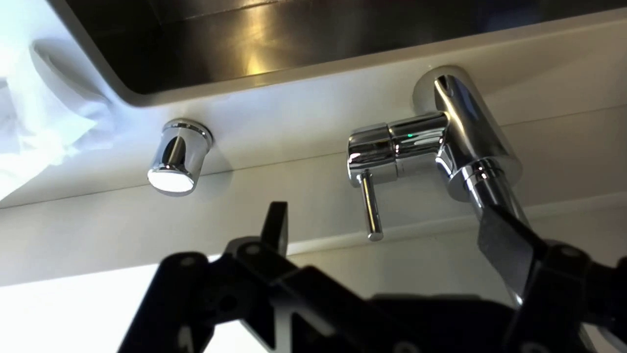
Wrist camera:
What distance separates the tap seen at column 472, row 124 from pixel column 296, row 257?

approximately 19.2 centimetres

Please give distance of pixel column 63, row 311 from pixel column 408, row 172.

approximately 35.8 centimetres

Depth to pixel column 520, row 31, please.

approximately 30.9 centimetres

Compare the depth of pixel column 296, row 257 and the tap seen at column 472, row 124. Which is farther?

pixel column 296, row 257

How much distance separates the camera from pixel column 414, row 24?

approximately 37.1 centimetres

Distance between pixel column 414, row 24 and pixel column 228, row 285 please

approximately 34.7 centimetres

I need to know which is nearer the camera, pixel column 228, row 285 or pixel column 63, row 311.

pixel column 228, row 285

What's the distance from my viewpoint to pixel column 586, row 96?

approximately 35.5 centimetres

